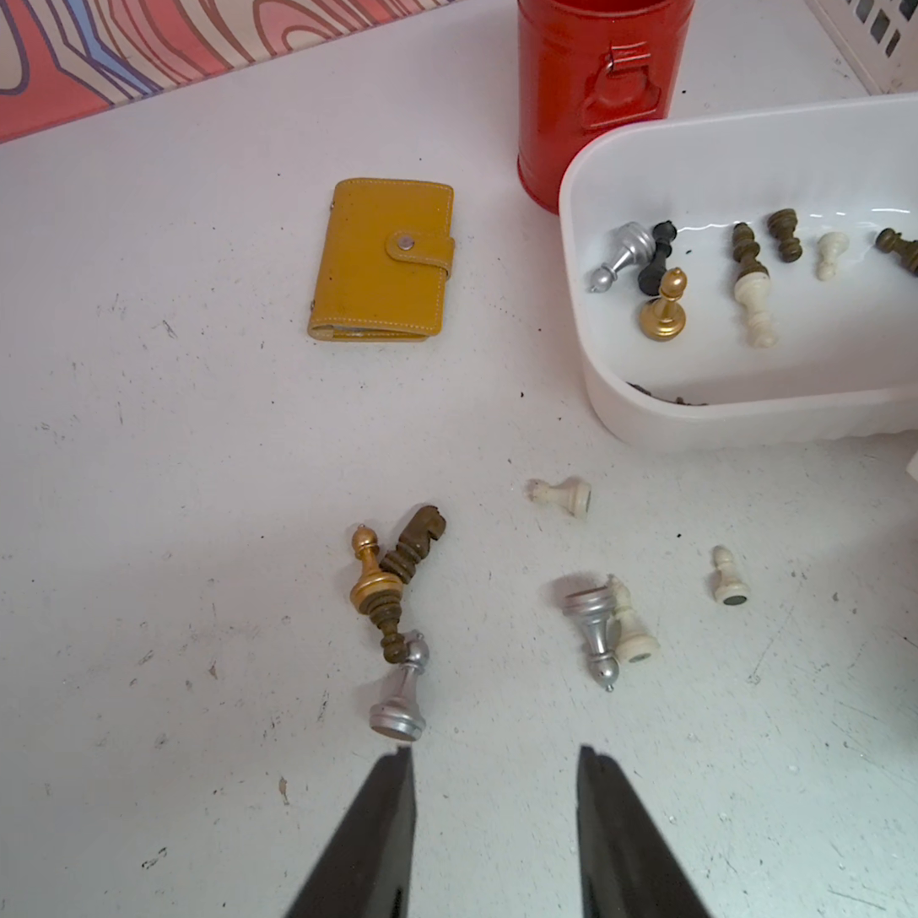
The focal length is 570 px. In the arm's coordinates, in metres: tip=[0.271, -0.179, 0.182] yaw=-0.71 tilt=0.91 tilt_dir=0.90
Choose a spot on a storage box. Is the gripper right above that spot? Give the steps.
Storage box: at (773, 419)
Where the gripper would land: (507, 762)
Gap right in the picture ~ 0.117 m
Gap up in the picture ~ 0.126 m
Picture right, in the arm's axes = (cos(yaw), sin(yaw)) = (cos(-0.71), sin(-0.71)) = (0.758, -0.652)
Picture up, in the arm's axes = (-sin(yaw), cos(yaw)) = (0.652, 0.758)
Move = gap right * picture right + gap up * picture up = 0.117 * (0.758, -0.652) + 0.126 * (0.652, 0.758) = (0.171, 0.019) m
Goal = tip + move = (0.271, -0.179) + (0.171, 0.019) = (0.442, -0.160) m
Length of the move = sqrt(0.171**2 + 0.019**2) = 0.172 m
Lined up (within 0.02 m)? 0.172 >= 0.02, so no
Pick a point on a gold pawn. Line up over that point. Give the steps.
Gold pawn: at (371, 568)
Where the gripper would land: (507, 762)
Gap right in the picture ~ -0.065 m
Gap up in the picture ~ 0.080 m
Picture right, in the arm's axes = (cos(yaw), sin(yaw)) = (cos(-0.71), sin(-0.71)) = (0.758, -0.652)
Picture up, in the arm's axes = (-sin(yaw), cos(yaw)) = (0.652, 0.758)
Move = gap right * picture right + gap up * picture up = -0.065 * (0.758, -0.652) + 0.080 * (0.652, 0.758) = (0.003, 0.103) m
Goal = tip + move = (0.271, -0.179) + (0.003, 0.103) = (0.274, -0.076) m
Length of the move = sqrt(0.003**2 + 0.103**2) = 0.103 m
Lined up before the move (within 0.02 m)? 0.103 >= 0.02, so no
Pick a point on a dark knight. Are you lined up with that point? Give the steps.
Dark knight: at (418, 539)
Where the gripper would land: (507, 762)
Gap right in the picture ~ -0.041 m
Gap up in the picture ~ 0.092 m
Picture right, in the arm's axes = (cos(yaw), sin(yaw)) = (cos(-0.71), sin(-0.71)) = (0.758, -0.652)
Picture up, in the arm's axes = (-sin(yaw), cos(yaw)) = (0.652, 0.758)
Move = gap right * picture right + gap up * picture up = -0.041 * (0.758, -0.652) + 0.092 * (0.652, 0.758) = (0.029, 0.096) m
Goal = tip + move = (0.271, -0.179) + (0.029, 0.096) = (0.300, -0.083) m
Length of the move = sqrt(0.029**2 + 0.096**2) = 0.100 m
Lined up (within 0.02 m)? 0.100 >= 0.02, so no
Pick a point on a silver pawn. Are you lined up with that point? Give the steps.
Silver pawn: at (396, 701)
Where the gripper would land: (507, 762)
Gap right in the picture ~ -0.047 m
Gap up in the picture ~ 0.023 m
Picture right, in the arm's axes = (cos(yaw), sin(yaw)) = (cos(-0.71), sin(-0.71)) = (0.758, -0.652)
Picture up, in the arm's axes = (-sin(yaw), cos(yaw)) = (0.652, 0.758)
Move = gap right * picture right + gap up * picture up = -0.047 * (0.758, -0.652) + 0.023 * (0.652, 0.758) = (-0.021, 0.048) m
Goal = tip + move = (0.271, -0.179) + (-0.021, 0.048) = (0.250, -0.131) m
Length of the move = sqrt((-0.021)**2 + 0.048**2) = 0.052 m
Lined up (within 0.02 m)? 0.052 >= 0.02, so no
